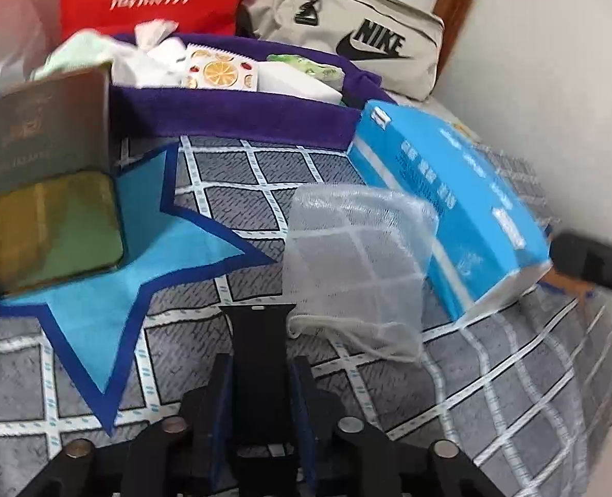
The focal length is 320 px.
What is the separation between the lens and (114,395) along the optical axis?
93 millimetres

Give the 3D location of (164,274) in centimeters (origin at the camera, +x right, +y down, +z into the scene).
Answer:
(-6.5, 1.1, 13.4)

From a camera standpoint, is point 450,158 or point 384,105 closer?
point 450,158

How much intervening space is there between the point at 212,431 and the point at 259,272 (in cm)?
9.0

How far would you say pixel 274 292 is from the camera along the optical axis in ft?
0.484

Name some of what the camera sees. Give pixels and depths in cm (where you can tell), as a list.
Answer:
- light blue star (101, 298): 11.6 cm
- tissue pack (446, 195): 16.6 cm
- dark green tin (34, 185): 7.6 cm
- black strap (258, 334): 12.4 cm
- clear mesh pouch (359, 257)

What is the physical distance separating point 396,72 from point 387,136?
0.311m

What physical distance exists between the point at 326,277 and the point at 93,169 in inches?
4.67

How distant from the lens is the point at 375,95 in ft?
1.040

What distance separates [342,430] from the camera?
7.3 cm

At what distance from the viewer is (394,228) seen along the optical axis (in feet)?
0.613

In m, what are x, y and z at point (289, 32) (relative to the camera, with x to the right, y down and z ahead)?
(-0.011, -0.291, 0.352)

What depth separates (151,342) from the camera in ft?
0.368

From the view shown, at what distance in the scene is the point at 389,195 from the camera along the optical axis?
190 mm

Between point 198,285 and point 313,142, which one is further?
point 313,142

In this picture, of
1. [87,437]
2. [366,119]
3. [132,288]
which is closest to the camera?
[87,437]

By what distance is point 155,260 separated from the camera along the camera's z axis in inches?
5.43

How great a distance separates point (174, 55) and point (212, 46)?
0.131 metres
